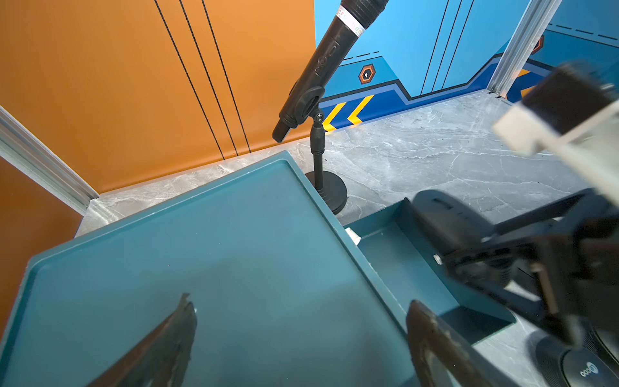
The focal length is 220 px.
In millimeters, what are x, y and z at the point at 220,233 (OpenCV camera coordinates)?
(-60, 29, 157)

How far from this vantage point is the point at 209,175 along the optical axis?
1.727 feet

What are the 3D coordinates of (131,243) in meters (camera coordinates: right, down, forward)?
(-0.123, 0.036, 0.156)

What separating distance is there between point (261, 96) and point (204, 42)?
0.144 metres

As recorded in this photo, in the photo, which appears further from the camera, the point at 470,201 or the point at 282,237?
the point at 470,201

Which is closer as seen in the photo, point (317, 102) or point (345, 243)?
point (345, 243)

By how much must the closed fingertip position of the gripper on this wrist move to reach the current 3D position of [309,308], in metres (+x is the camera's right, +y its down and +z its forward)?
(0.003, 0.012, 0.027)

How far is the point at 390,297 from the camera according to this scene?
119 mm

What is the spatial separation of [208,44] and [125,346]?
461mm

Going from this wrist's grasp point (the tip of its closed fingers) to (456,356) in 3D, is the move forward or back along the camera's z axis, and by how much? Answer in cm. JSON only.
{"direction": "back", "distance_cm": 2.7}

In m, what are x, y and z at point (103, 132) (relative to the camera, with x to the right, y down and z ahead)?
(-0.427, -0.114, 0.463)

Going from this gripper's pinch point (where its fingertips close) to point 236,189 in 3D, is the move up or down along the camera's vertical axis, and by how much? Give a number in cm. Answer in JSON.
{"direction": "up", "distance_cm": 5.1}

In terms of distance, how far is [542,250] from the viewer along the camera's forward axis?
0.123 m

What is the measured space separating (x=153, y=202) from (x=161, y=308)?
0.434 m

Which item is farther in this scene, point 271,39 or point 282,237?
point 271,39

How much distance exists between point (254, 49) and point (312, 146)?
24.6cm

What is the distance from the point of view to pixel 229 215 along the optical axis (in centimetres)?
16.4

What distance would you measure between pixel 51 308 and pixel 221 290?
0.106m

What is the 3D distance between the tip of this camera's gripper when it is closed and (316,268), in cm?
4.0

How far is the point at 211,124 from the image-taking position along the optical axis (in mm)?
520

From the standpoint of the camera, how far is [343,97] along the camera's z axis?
58.0 cm

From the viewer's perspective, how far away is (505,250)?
14.9 cm

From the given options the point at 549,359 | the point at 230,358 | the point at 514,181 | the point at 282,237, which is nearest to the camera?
the point at 230,358

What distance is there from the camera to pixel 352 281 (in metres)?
0.127

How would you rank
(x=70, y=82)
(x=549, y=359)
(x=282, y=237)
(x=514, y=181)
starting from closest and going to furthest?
(x=282, y=237)
(x=549, y=359)
(x=70, y=82)
(x=514, y=181)

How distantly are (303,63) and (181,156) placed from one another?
1.202 feet

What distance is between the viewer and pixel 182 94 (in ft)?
1.511
